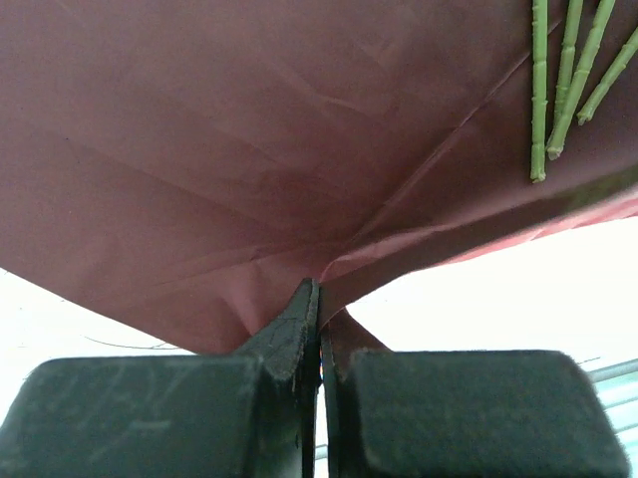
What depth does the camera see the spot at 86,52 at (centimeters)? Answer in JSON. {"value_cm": 12.9}
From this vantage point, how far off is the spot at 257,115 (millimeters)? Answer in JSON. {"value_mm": 151}
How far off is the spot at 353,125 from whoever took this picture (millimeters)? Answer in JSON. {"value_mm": 162}
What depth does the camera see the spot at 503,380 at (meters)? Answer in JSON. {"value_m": 0.032}
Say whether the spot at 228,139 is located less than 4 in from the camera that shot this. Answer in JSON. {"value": false}
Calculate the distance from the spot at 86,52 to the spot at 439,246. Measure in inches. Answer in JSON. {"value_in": 6.3}
